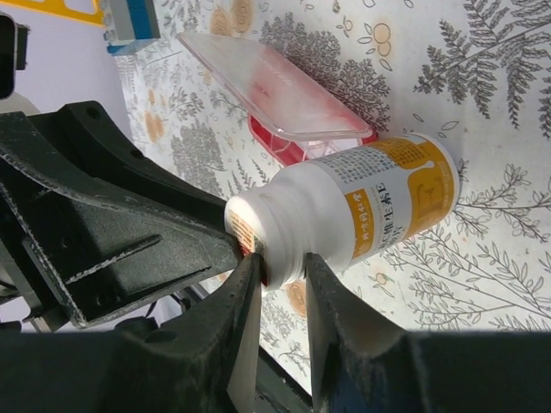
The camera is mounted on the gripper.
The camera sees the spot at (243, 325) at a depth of 10 cm.
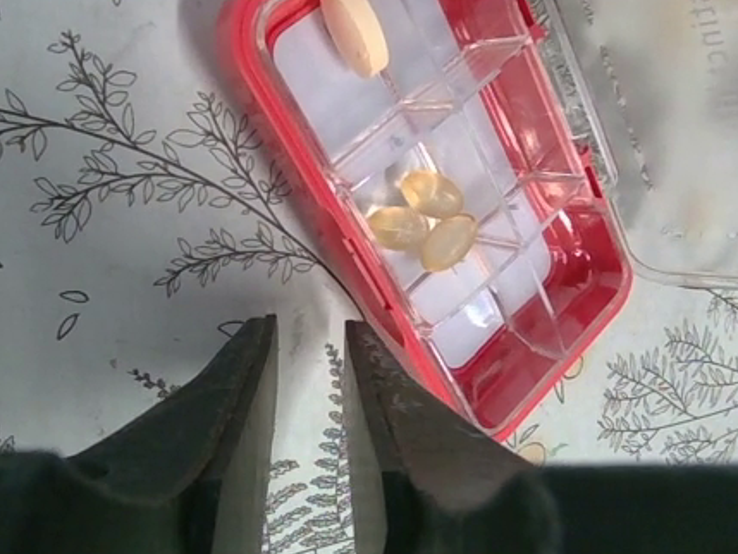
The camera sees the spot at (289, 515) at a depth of 16 cm.
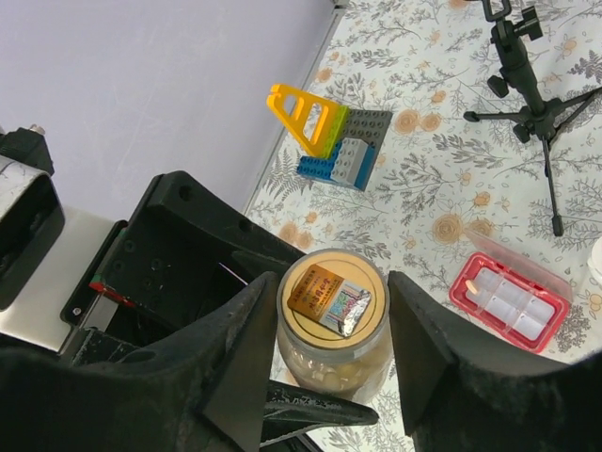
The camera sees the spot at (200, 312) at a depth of 20 cm.
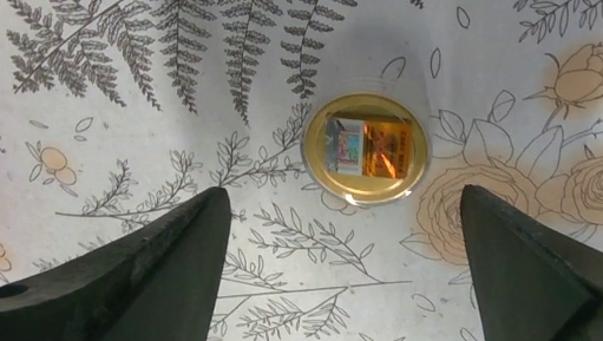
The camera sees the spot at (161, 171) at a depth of 19 cm.
